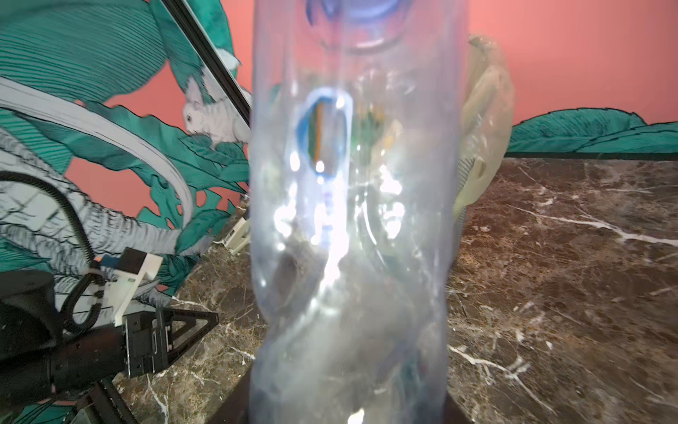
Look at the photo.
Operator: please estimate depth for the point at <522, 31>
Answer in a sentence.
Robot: That's 14.5 inches.
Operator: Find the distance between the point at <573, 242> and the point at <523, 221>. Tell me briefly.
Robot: ~2.6 inches
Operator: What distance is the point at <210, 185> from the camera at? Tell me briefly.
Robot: Maybe 28.3 inches.
